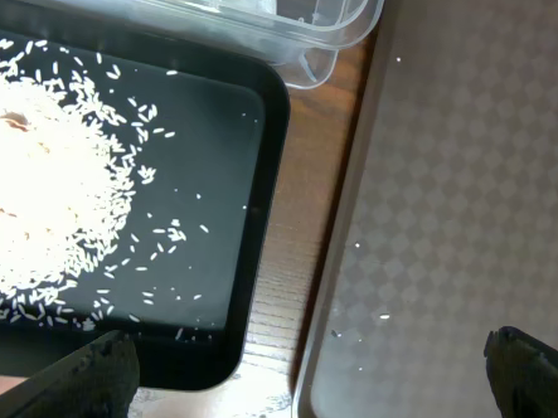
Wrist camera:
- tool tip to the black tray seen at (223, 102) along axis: 7.1 inches.
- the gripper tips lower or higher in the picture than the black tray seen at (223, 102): Lower.
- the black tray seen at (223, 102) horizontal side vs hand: Left.
